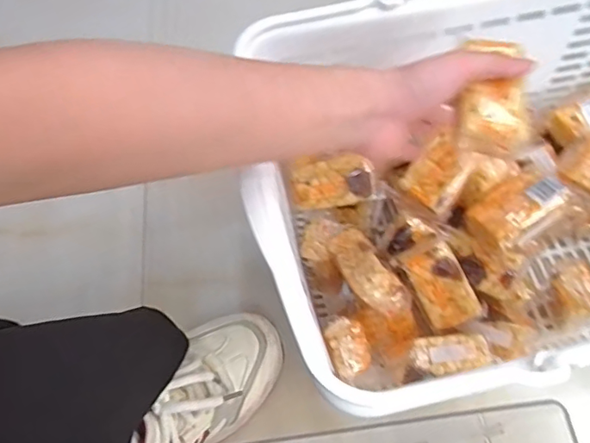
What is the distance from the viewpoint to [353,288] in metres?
0.441

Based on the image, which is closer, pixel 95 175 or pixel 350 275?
pixel 95 175

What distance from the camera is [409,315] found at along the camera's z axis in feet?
1.559

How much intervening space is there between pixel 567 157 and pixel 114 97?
1.365 ft

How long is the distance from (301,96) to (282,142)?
2.9 centimetres

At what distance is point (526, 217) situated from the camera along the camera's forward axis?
1.537 ft

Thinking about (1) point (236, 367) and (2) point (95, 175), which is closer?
(2) point (95, 175)

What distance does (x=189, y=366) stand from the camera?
1.410 feet

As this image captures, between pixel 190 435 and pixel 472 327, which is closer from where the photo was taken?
pixel 190 435

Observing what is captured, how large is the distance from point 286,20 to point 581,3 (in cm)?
26.5

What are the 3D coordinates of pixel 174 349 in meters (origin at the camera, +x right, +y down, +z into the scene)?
(-0.092, 0.098, 0.406)

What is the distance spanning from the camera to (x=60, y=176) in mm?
244

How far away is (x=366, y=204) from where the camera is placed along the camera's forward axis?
549 mm

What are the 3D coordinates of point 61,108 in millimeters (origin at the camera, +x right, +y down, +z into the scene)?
(-99, -48, 225)

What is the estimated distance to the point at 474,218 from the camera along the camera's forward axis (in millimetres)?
484

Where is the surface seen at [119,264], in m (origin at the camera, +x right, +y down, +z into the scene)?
(-0.196, 0.048, 0.591)

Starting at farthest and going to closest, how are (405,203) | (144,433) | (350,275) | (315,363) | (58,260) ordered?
1. (58,260)
2. (405,203)
3. (350,275)
4. (144,433)
5. (315,363)

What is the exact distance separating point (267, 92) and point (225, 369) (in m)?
0.270

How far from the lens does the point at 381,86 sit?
1.088 feet

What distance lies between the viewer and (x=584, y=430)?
2.549ft

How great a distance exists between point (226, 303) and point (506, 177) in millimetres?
304

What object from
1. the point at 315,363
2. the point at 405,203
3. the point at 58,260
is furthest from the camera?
the point at 58,260

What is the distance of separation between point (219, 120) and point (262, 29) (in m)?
0.181
